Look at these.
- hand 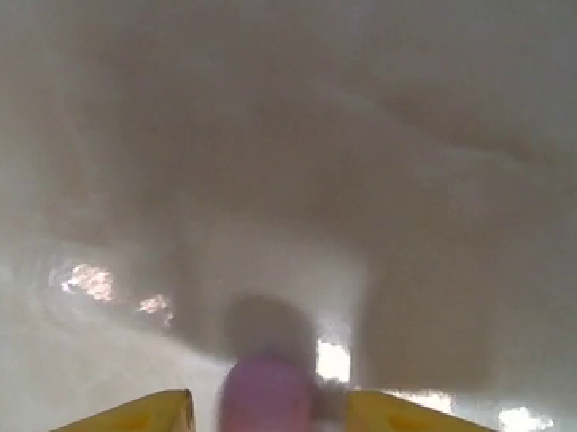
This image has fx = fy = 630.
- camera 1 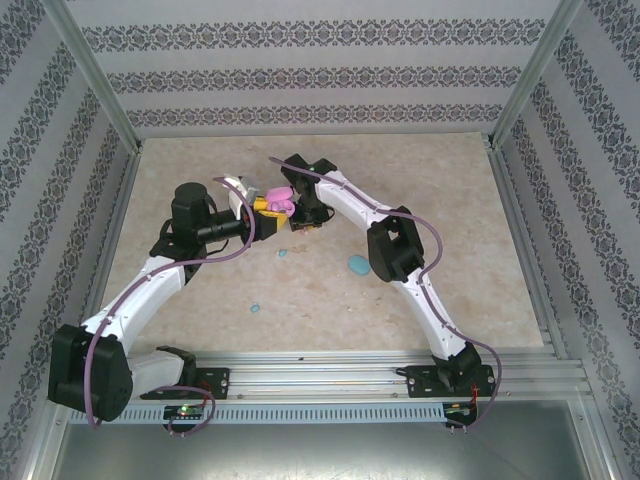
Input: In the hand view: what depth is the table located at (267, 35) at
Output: around 3.2 inches
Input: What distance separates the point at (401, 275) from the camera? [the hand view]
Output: around 3.7 inches
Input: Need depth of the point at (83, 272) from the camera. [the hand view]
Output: around 4.0 inches
